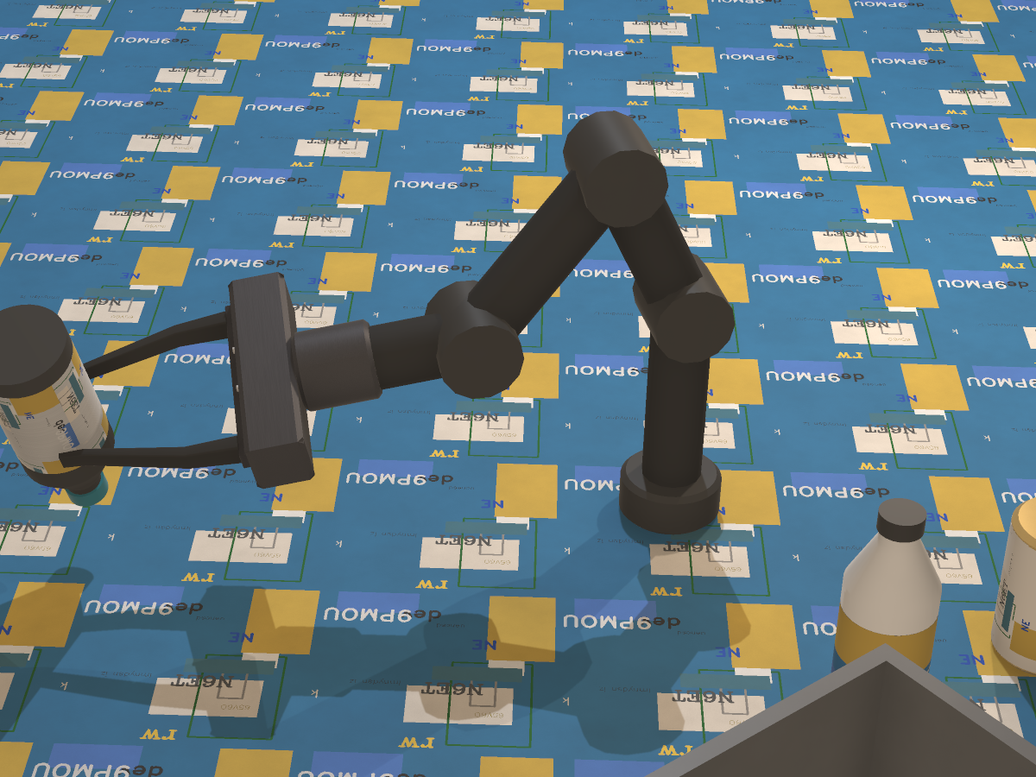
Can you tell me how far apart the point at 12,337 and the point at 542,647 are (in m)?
0.424

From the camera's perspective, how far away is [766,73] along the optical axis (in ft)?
7.677

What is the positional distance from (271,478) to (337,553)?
5.95 inches

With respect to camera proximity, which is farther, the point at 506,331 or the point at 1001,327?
the point at 1001,327

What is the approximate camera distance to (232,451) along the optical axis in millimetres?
1427

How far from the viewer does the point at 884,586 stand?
1.316m

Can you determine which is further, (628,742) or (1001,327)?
(1001,327)

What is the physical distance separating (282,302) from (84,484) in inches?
7.59

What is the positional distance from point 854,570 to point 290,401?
1.298 feet

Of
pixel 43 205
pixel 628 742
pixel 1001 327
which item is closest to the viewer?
pixel 628 742

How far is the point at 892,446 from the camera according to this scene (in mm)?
1706

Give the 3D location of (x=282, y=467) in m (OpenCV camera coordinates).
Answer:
(-0.160, 0.054, 1.426)

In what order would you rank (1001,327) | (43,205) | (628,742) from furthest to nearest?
1. (43,205)
2. (1001,327)
3. (628,742)

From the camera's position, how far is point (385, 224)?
2.016 m

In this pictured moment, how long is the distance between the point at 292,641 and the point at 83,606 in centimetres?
15.8

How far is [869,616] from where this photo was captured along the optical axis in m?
1.324

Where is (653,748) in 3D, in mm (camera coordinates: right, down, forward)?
(90, 239, 1393)

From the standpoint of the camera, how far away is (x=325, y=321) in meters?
1.858

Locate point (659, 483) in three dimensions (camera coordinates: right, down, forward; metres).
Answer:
(0.107, 0.072, 1.590)

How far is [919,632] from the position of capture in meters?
1.329

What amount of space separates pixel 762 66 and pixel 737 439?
768 mm

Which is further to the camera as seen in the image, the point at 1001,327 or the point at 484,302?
the point at 1001,327

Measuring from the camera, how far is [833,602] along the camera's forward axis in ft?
5.021
